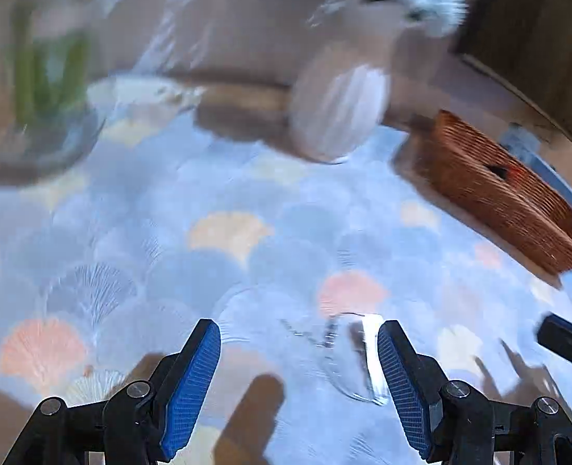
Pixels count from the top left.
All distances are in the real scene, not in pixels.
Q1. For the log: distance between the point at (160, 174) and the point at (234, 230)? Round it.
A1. 8 cm

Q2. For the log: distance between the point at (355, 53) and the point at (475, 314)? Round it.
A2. 25 cm

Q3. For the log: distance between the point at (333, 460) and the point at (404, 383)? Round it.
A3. 8 cm

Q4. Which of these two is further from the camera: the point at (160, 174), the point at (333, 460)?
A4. the point at (160, 174)

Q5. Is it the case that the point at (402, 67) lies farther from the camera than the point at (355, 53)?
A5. yes

